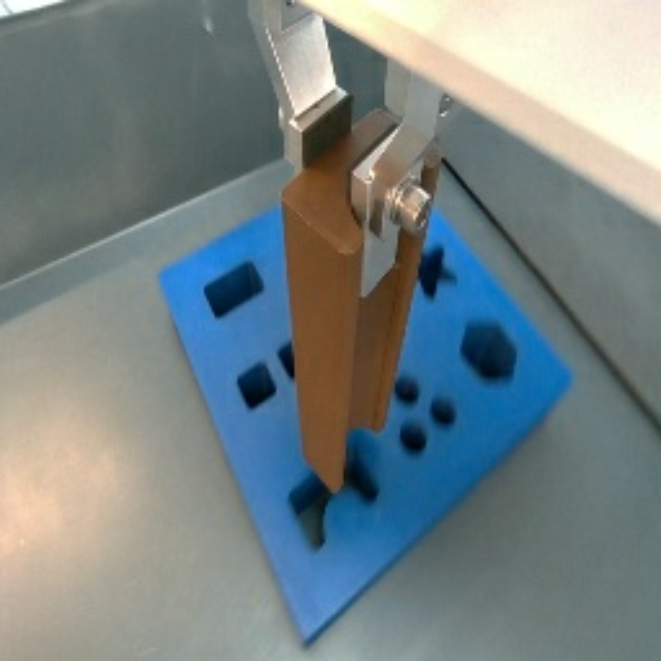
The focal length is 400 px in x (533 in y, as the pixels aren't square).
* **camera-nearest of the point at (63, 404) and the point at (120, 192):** the point at (63, 404)
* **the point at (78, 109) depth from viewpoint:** 33.8 cm
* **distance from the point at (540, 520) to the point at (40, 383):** 40.5 cm
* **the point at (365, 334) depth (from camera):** 17.3 cm
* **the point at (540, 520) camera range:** 29.3 cm
